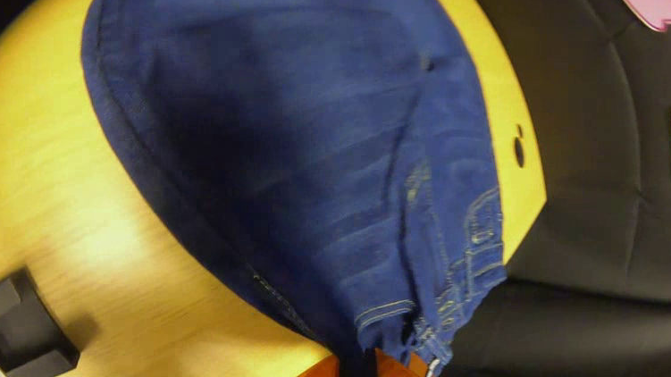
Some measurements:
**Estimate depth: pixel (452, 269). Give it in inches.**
That's 8.5 inches.

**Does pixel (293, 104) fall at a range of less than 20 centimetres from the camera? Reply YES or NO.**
YES

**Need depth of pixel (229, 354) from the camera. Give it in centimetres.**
Roughly 11.8 centimetres from the viewpoint.

